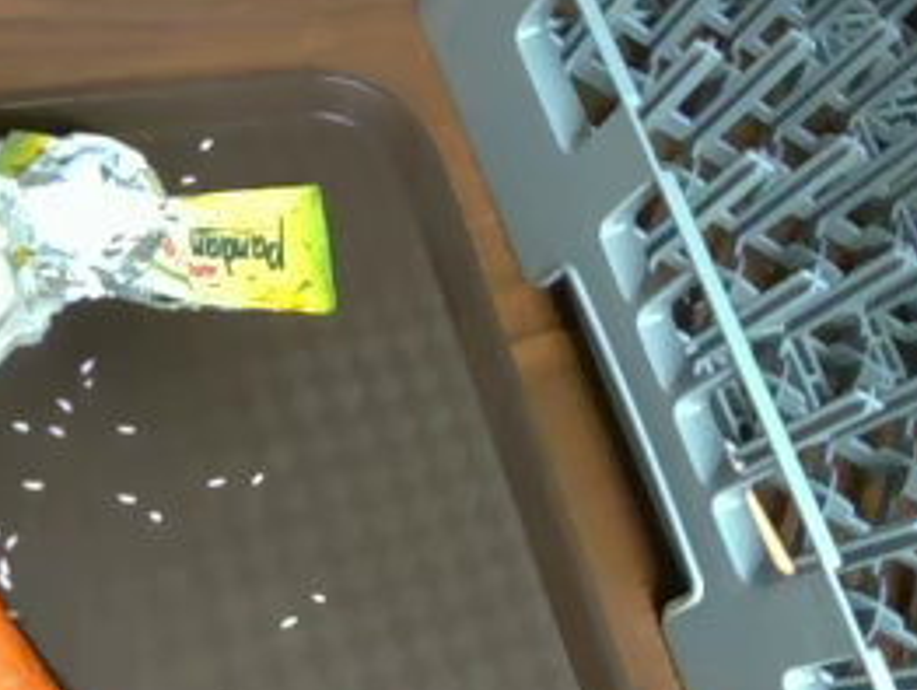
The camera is forty-two centimetres above the table.
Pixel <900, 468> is two centimetres above the table.
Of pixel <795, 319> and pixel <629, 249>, pixel <629, 249> is higher.
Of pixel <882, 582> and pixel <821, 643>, pixel <882, 582> is lower.
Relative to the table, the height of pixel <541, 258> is two centimetres.
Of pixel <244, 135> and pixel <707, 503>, pixel <244, 135> is lower.
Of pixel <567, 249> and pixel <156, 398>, pixel <567, 249> is higher.
